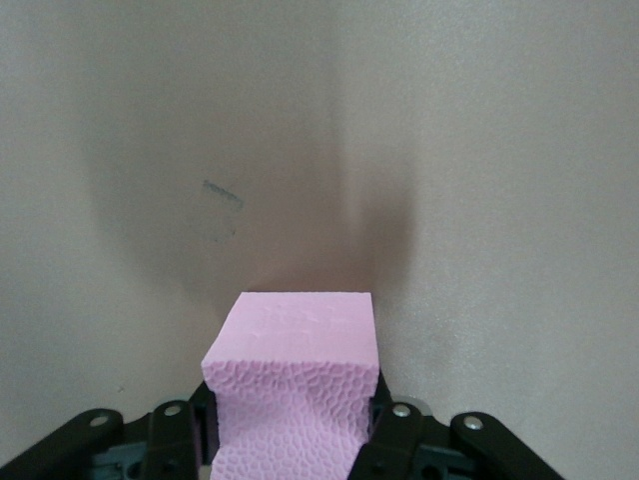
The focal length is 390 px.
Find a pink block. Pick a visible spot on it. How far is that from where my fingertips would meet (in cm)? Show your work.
Where the fingertips would meet: pixel (298, 390), depth: about 16.4 cm
Pink block: pixel (292, 364), depth: about 11.8 cm
Ahead = object depth - fingertip depth = 11.8 - 16.4 = -4.6 cm
Right of the fingertips: about 0.1 cm
Down from the fingertips: about -2.6 cm
Straight-line distance = sqrt(ahead^2 + right^2 + down^2) = sqrt((-4.6)^2 + 0.1^2 + (-2.6)^2) = 5.3 cm
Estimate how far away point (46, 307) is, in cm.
19.2
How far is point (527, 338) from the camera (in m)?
0.175
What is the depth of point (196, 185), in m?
0.171
